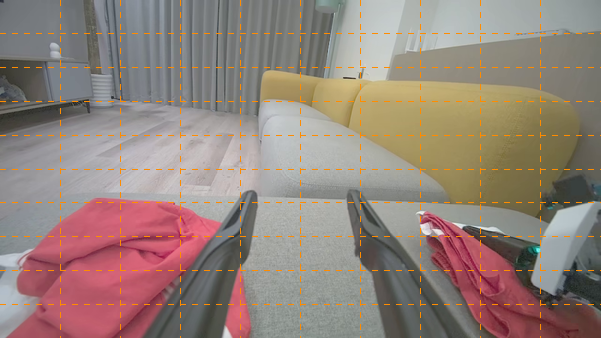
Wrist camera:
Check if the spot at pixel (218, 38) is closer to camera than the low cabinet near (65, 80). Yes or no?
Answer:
No
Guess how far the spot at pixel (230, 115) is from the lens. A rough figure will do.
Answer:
Approx. 10 ft
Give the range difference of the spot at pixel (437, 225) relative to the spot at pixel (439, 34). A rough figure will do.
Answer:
Approx. -4 ft
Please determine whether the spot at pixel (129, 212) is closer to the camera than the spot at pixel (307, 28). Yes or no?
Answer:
Yes
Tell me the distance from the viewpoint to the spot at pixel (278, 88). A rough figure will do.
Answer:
Approx. 9 ft
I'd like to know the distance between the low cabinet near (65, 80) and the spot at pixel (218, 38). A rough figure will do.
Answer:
Approx. 6 ft
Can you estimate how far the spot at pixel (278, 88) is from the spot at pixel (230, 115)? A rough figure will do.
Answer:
Approx. 3 ft
